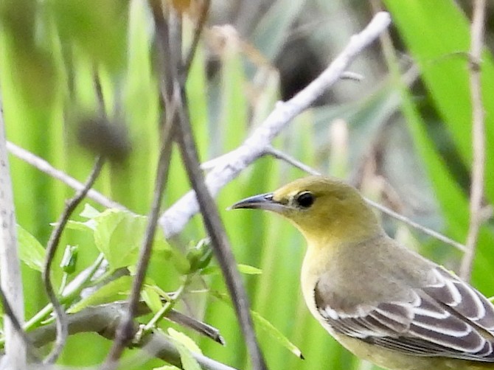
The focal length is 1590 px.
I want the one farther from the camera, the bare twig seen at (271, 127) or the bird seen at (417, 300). The bird is further away.
